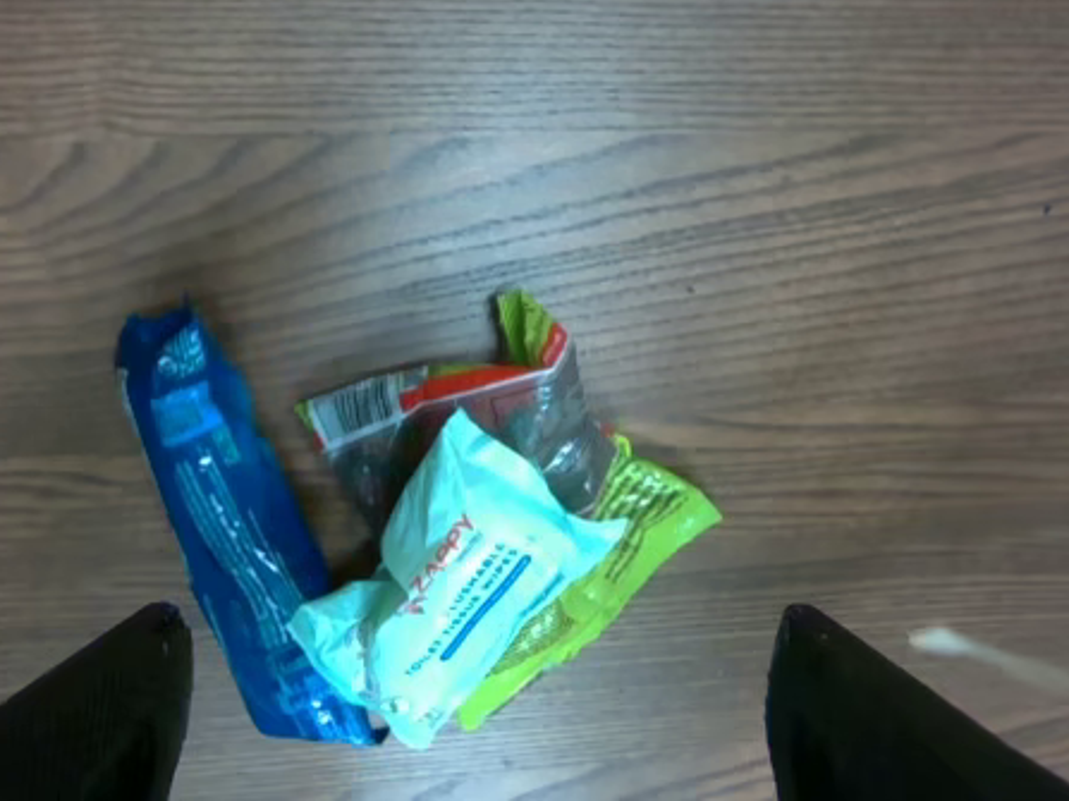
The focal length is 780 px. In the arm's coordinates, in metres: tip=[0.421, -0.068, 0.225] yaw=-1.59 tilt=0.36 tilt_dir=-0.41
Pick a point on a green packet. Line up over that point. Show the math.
Green packet: at (374, 422)
Where the gripper would land: (390, 396)
Error right in the image ≈ -0.007 m
Error up in the image ≈ -0.011 m
Image right, in the arm's axes = (cos(yaw), sin(yaw)) = (cos(-1.59), sin(-1.59)) = (-0.019, -1.000)
Image up, in the arm's axes = (-sin(yaw), cos(yaw)) = (1.000, -0.019)
Move = error right × image right + error up × image up = -0.007 × (-0.019, -1.000) + (-0.011) × (1.000, -0.019) = (-0.011, 0.007) m
Target = tip + move = (0.421, -0.068) + (-0.011, 0.007) = (0.410, -0.061) m
Length of the move = √((-0.011)² + 0.007²) = 0.013 m
Already lined up (within 0.02 m)? 0.013 < 0.02, so yes
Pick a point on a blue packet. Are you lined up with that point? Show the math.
Blue packet: at (257, 565)
Where the gripper would land: (390, 396)
Error right in the image ≈ -0.051 m
Error up in the image ≈ -0.064 m
Image right, in the arm's axes = (cos(yaw), sin(yaw)) = (cos(-1.59), sin(-1.59)) = (-0.019, -1.000)
Image up, in the arm's axes = (-sin(yaw), cos(yaw)) = (1.000, -0.019)
Move = error right × image right + error up × image up = -0.051 × (-0.019, -1.000) + (-0.064) × (1.000, -0.019) = (-0.063, 0.052) m
Target = tip + move = (0.421, -0.068) + (-0.063, 0.052) = (0.358, -0.016) m
Length of the move = √((-0.063)² + 0.052²) = 0.082 m
Lined up (within 0.02 m)? 0.082 ≥ 0.02, so no
